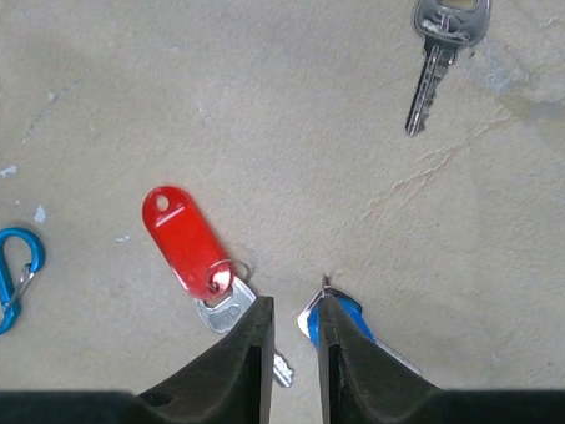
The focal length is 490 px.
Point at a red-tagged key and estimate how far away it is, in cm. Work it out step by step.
Position in the image: (178, 228)
Edge pixels: (155, 190), (220, 295)
Apparent size = √((220 − 155)² + (295 − 190)²) = 123 px
Actual size ≈ 4.9 cm
Distance from the camera = focal length × actual size / apparent size = 490 × 4.9 / 123 = 19.5 cm
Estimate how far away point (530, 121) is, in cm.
17.1
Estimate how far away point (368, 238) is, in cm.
18.6
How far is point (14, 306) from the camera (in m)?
0.206
